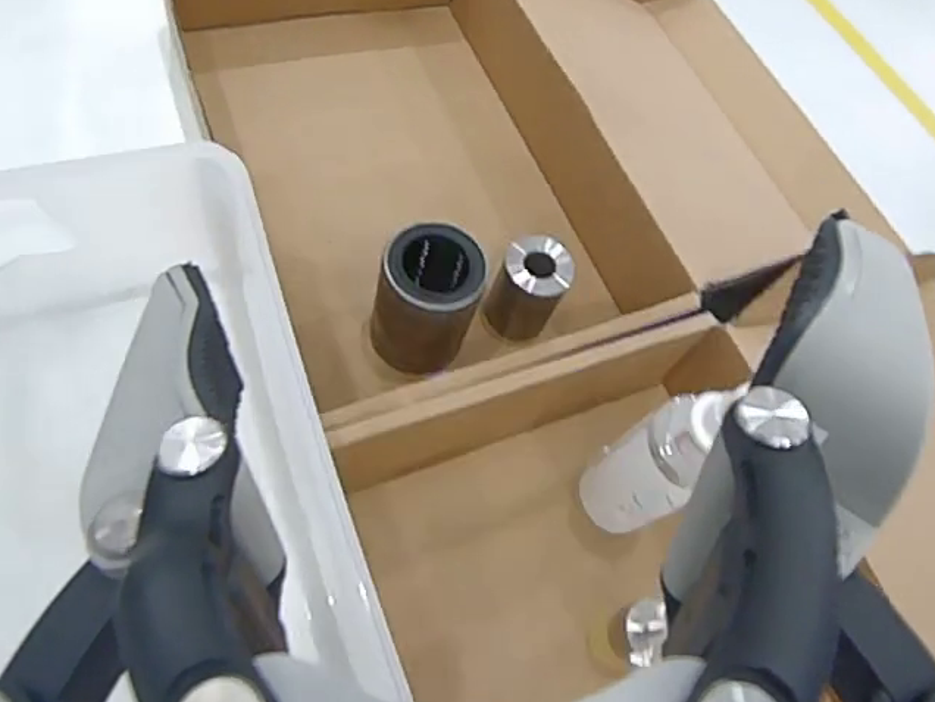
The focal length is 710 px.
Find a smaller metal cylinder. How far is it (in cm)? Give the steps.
Location: (538, 280)
Opposite edges: (508, 340), (552, 237)
Size in the image = √((552 - 508)² + (340 - 237)²) = 112 px
Real size ≈ 6.4 cm
Distance from the camera = focal length × real size / size in the image = 710 × 6.4 / 112 = 40.6 cm
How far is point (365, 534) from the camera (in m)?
0.33
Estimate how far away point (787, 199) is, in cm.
54.7
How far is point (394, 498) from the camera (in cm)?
34.3
